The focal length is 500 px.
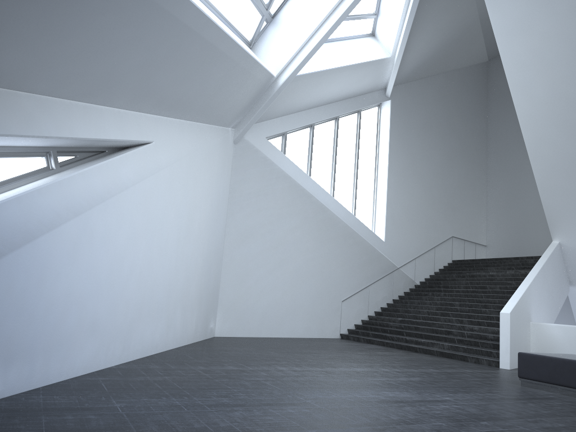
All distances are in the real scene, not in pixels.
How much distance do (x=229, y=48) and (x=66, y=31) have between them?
4234 mm

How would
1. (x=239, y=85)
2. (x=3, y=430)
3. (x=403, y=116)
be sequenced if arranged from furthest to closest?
1. (x=403, y=116)
2. (x=239, y=85)
3. (x=3, y=430)

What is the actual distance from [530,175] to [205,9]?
67.0 ft

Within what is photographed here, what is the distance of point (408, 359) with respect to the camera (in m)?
11.7

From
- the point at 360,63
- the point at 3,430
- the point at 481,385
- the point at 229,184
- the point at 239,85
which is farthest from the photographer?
the point at 360,63

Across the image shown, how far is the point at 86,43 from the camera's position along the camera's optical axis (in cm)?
551

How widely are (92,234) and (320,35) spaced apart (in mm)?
8302

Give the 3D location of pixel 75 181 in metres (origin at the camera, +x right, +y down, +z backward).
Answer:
(-2.58, -0.41, -6.05)

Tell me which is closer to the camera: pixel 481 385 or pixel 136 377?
pixel 136 377

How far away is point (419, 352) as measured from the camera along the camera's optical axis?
13.8 meters

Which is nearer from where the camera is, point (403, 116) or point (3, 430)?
point (3, 430)

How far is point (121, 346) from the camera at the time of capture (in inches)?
296

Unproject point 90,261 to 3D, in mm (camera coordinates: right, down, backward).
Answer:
(-2522, 579, -6382)

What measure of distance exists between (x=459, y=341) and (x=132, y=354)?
911 centimetres

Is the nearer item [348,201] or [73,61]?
[73,61]

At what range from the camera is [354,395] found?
6452mm

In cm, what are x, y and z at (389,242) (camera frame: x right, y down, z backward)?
(401, 103, -1969)

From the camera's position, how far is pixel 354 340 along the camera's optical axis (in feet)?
54.5

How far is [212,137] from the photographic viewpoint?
1226 cm

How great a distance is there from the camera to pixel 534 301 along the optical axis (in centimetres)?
1326

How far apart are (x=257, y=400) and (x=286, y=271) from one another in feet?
33.4

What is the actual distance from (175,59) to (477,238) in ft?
67.9

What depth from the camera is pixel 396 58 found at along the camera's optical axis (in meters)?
17.1
